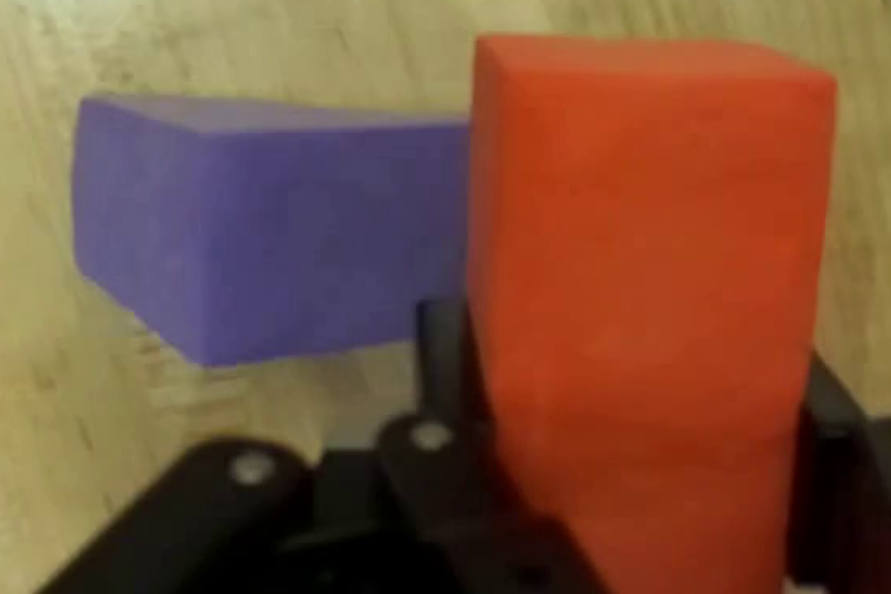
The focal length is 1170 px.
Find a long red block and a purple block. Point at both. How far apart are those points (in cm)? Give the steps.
Long red block: at (650, 146), depth ≈ 12.4 cm
Purple block: at (266, 213), depth ≈ 18.5 cm
Gap in the image plane ≈ 4.7 cm
Depth gap = 18.5 - 12.4 = 6.1 cm
Total distance = √(gap in the image plane² + depth gap²) = √(4.7² + 6.1²) = 7.7 cm
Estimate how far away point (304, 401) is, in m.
0.242
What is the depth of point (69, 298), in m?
0.254
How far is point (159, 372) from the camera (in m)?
0.251
